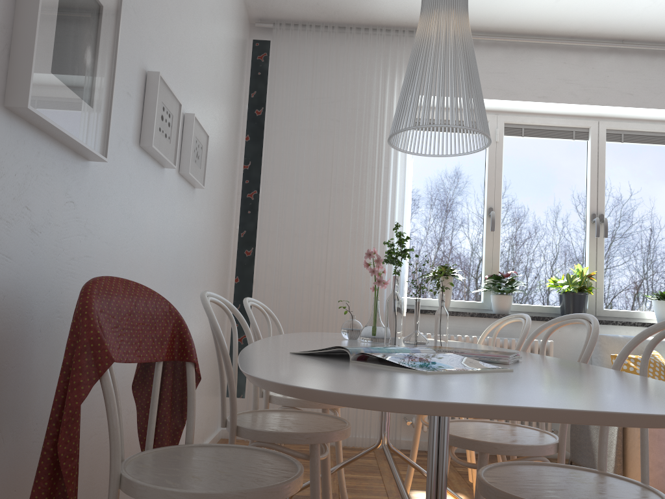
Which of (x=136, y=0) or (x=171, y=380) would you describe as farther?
(x=136, y=0)

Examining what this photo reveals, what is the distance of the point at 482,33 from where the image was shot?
4082 mm

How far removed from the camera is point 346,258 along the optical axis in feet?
12.8

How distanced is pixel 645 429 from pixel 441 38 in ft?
3.71

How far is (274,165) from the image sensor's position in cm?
394

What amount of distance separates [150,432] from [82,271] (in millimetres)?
510

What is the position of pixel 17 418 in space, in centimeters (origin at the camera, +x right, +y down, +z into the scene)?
(-72, 36, 132)

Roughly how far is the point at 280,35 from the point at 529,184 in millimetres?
2102

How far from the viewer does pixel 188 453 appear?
1394 mm

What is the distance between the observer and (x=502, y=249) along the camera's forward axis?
424 cm

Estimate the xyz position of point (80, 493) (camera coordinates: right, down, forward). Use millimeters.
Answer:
(-739, 685, 1686)

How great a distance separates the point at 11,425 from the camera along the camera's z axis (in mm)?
1294

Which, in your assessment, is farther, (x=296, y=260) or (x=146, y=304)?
(x=296, y=260)

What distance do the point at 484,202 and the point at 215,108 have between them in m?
2.12

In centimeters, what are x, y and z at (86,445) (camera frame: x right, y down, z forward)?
(-73, 55, 171)

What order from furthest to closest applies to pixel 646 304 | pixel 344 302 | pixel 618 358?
pixel 646 304 > pixel 344 302 > pixel 618 358

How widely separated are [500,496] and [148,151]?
5.27 ft

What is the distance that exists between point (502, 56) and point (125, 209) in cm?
317

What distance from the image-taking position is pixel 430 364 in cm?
110

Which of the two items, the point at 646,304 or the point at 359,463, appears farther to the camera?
the point at 646,304

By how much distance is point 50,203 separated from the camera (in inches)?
55.5

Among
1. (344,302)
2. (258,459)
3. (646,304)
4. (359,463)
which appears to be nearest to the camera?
(258,459)

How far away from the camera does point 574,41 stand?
4.05 metres
